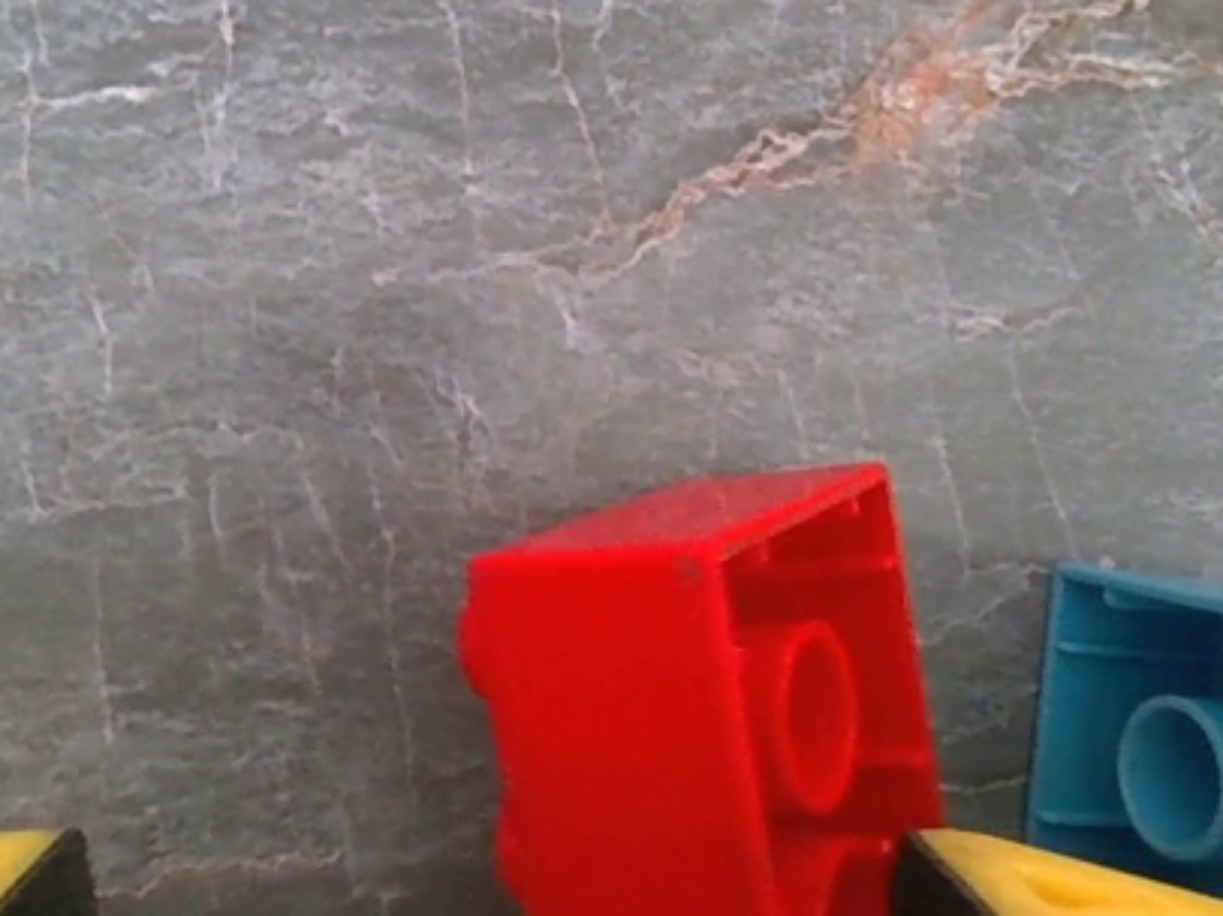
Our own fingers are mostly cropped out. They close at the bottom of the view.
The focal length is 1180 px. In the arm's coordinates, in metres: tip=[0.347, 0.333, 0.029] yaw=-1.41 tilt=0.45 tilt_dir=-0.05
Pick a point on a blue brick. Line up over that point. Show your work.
Blue brick: pixel (1197, 754)
Going straight down, the gripper lands at: (490, 885)
Error right in the image: about 0.057 m
Error up in the image: about 0.010 m
Image right, in the arm's axes = (cos(yaw), sin(yaw)) = (cos(-1.41), sin(-1.41)) = (0.160, -0.987)
Image up, in the arm's axes = (-sin(yaw), cos(yaw)) = (0.987, 0.160)
Move = error right * image right + error up * image up = 0.057 * (0.160, -0.987) + 0.010 * (0.987, 0.160) = (0.019, -0.055) m
New position = tip + move = (0.347, 0.333) + (0.019, -0.055) = (0.366, 0.278) m
Length of the move = sqrt(0.019^2 + (-0.055)^2) = 0.058 m
Lined up before the move (within 0.02 m)? 0.058 >= 0.02, so no
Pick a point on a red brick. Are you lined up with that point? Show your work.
Red brick: pixel (715, 784)
Going straight down, the gripper lands at: (490, 885)
Error right in the image: about 0.011 m
Error up in the image: about 0.015 m
Image right, in the arm's axes = (cos(yaw), sin(yaw)) = (cos(-1.41), sin(-1.41)) = (0.160, -0.987)
Image up, in the arm's axes = (-sin(yaw), cos(yaw)) = (0.987, 0.160)
Move = error right * image right + error up * image up = 0.011 * (0.160, -0.987) + 0.015 * (0.987, 0.160) = (0.017, -0.008) m
New position = tip + move = (0.347, 0.333) + (0.017, -0.008) = (0.364, 0.325) m
Length of the move = sqrt(0.017^2 + (-0.008)^2) = 0.019 m
Lined up (within 0.02 m)? 0.019 < 0.02, so yes
